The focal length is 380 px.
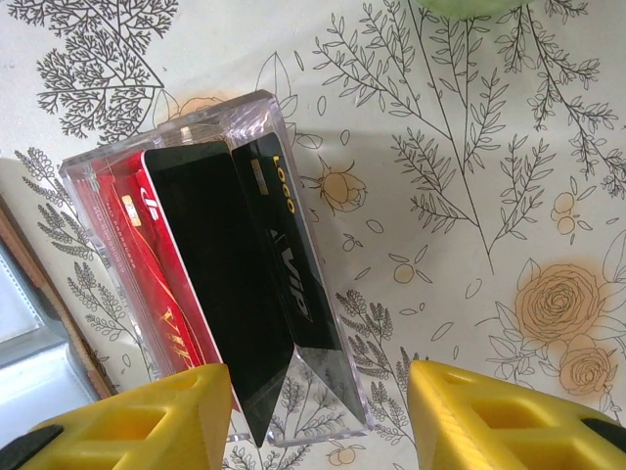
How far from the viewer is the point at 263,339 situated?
0.13 meters

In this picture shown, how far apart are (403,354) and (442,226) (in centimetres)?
6.3

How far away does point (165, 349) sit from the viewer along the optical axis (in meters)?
0.16

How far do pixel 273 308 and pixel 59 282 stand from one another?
0.324ft

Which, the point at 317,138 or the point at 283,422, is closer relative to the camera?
the point at 317,138

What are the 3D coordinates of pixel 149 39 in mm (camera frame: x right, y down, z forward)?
(-63, -74, 144)

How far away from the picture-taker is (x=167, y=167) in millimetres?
106

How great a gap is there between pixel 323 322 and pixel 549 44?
14.4cm

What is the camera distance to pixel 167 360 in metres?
0.17

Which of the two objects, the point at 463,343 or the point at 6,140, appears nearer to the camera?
the point at 6,140

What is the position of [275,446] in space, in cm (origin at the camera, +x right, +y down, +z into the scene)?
(-2.0, 10.4, 18.6)

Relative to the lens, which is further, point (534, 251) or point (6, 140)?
point (534, 251)

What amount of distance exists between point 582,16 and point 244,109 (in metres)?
0.15

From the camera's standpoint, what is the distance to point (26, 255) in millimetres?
155

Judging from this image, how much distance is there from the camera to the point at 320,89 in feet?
0.50

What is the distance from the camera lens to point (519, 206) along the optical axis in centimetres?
16.7

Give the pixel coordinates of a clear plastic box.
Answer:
(253,114)

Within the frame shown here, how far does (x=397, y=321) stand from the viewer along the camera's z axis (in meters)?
0.18
